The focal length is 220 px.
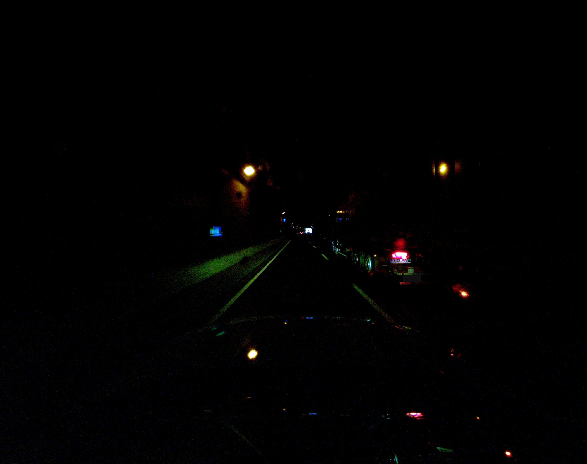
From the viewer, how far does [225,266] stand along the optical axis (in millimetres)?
7971

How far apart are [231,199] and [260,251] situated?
22.7ft

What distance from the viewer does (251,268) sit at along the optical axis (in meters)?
8.80

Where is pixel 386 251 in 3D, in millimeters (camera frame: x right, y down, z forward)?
(2345, 546, 5771)

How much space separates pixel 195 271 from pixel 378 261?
510cm

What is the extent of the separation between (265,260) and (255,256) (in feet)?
2.44

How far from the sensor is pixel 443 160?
10.6 ft

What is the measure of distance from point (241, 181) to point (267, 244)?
359 inches

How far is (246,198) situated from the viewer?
444 inches

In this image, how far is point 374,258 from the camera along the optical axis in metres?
6.64

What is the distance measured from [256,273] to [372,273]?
4.16m

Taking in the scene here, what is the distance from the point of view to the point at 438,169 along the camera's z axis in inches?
132

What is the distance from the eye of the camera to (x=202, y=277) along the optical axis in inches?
239

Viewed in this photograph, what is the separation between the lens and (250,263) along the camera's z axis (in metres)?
9.63

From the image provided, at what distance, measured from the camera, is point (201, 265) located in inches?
238

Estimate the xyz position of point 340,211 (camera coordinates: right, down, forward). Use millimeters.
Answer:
(2183, -968, 11050)

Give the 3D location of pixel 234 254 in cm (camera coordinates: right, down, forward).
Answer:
(-262, 95, 910)

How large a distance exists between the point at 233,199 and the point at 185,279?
4.44 metres
